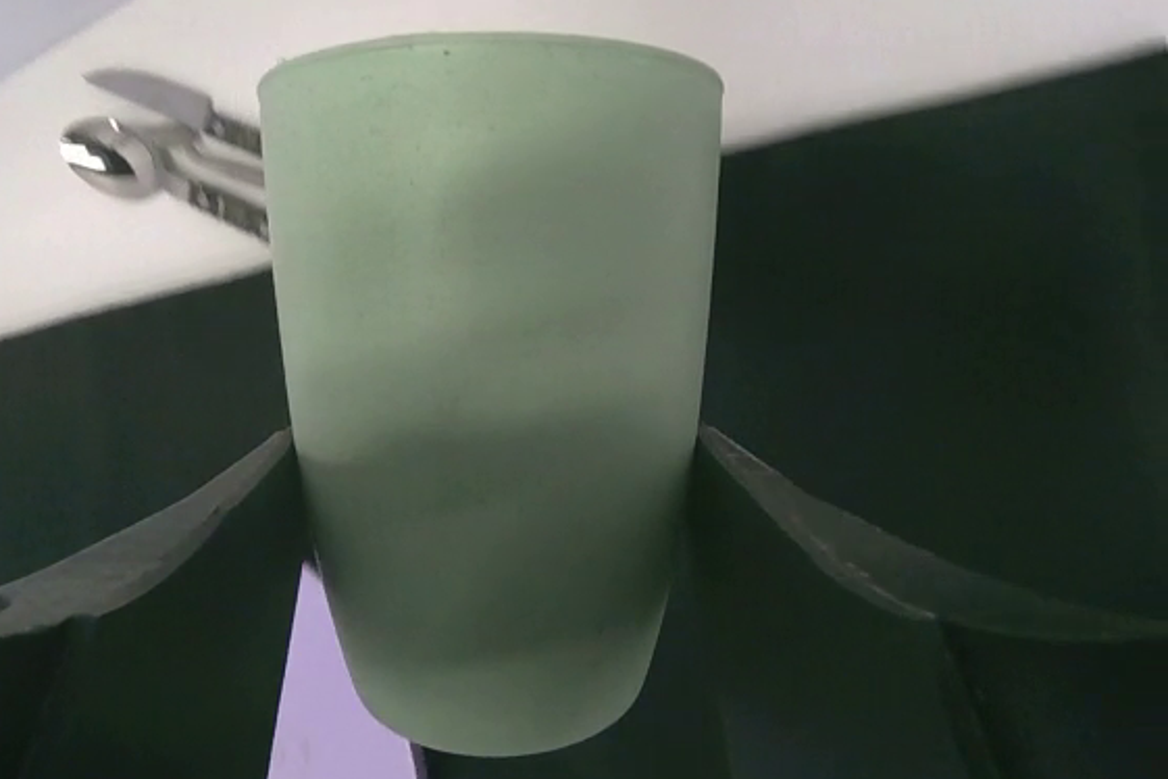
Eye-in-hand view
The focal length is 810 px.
Does a 3 in opening suffice to grasp the cup at pixel (492, 365) across its width? Yes or no?
yes

Check which of the cup at pixel (492, 365) and the cutlery at pixel (169, 146) is farther from the camera. Tell me briefly.
The cutlery lies farther out.

